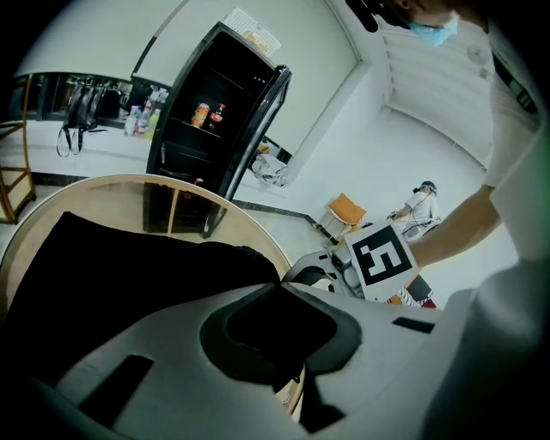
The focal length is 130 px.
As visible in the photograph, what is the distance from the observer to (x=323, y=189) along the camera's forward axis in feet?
7.04

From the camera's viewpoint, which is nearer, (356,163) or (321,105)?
(321,105)

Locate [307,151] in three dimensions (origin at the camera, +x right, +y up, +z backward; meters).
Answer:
(0.368, 0.829, -1.490)

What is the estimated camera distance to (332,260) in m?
0.17

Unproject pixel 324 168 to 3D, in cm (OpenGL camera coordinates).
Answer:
(69.1, 73.0, -178.9)

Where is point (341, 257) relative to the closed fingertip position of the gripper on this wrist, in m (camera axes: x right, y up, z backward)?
(0.070, 0.005, -0.036)

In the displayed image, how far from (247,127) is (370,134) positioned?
243.8 cm

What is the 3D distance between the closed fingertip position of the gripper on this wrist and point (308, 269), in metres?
0.10

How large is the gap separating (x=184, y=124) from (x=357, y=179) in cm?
239.4

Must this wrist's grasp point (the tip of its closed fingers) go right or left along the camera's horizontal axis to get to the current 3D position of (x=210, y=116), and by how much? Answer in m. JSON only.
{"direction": "left", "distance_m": 0.348}

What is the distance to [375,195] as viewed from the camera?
1.83 metres

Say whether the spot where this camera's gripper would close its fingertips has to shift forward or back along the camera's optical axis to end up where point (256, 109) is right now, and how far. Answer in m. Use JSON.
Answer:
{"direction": "forward", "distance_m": 0.380}

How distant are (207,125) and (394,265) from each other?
0.84 meters

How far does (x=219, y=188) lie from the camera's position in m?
0.65

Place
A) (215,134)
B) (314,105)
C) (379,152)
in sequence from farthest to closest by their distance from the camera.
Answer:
(379,152), (314,105), (215,134)

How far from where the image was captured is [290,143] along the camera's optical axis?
4.701 feet

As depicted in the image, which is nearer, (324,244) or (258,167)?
(258,167)

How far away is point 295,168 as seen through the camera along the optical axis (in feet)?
5.22

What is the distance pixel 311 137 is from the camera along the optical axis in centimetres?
144.6

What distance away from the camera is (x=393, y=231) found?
110 mm

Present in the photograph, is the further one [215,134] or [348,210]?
[348,210]

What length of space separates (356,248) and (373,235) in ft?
0.08

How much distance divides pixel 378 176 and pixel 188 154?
250.6 cm

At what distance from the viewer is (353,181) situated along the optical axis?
6.647ft

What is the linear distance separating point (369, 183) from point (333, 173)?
0.65m

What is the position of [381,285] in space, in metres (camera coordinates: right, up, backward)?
(0.103, -0.068, -0.100)

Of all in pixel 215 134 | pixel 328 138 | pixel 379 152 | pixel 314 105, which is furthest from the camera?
pixel 379 152
